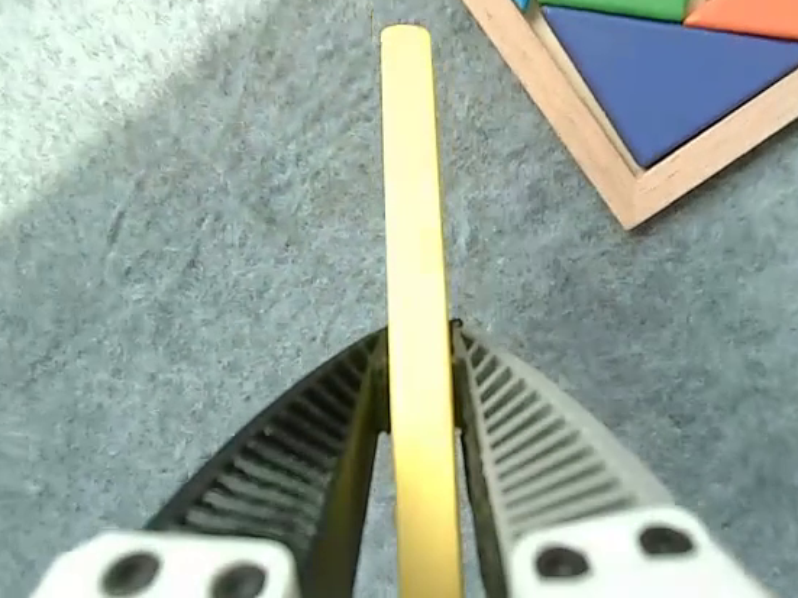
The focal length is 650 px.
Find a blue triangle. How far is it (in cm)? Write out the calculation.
Location: (664, 80)
Endpoints: (663, 157), (681, 25)
Size in pixels = √((681 - 663)² + (157 - 25)²) = 133 px
Actual size ≈ 3.2 cm
Depth = focal length · actual size / size in pixels = 650 · 3.2 / 133 = 15.6 cm
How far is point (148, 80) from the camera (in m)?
0.191
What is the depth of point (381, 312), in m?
0.199
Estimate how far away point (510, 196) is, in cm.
18.4
